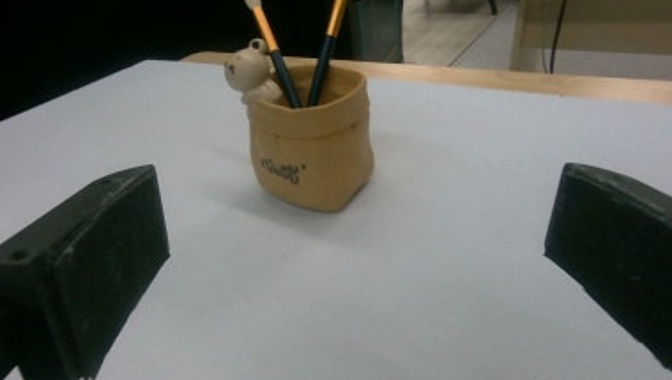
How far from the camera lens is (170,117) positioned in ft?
1.382

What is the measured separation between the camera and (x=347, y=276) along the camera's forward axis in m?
0.212

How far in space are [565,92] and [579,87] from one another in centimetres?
2.0

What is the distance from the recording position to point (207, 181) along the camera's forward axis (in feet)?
1.013

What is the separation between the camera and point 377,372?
0.168 meters

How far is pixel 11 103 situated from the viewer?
993mm

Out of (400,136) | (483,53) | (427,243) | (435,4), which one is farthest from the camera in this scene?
(435,4)

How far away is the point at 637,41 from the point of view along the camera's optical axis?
48.41 inches

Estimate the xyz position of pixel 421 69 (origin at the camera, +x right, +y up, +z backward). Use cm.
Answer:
(11.0, 15.4, -49.3)

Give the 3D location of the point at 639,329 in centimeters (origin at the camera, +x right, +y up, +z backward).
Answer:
(5.4, -2.5, -6.9)

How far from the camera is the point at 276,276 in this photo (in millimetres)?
219

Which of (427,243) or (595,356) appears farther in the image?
(427,243)

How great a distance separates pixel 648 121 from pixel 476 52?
231.6 centimetres

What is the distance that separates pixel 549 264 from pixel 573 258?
0.138 m

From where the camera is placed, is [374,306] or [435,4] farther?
[435,4]

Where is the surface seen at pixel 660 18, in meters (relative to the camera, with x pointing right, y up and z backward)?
(0.982, 0.520, -1.174)

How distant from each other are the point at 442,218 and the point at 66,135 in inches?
16.39

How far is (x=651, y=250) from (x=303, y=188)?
0.196 metres

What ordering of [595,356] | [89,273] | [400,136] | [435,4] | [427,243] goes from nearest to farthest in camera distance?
[89,273] → [595,356] → [427,243] → [400,136] → [435,4]

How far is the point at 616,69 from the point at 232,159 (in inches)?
88.59

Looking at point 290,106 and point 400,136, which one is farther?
point 400,136

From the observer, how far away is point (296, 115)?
8.46 inches

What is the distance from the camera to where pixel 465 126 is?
1.071 feet
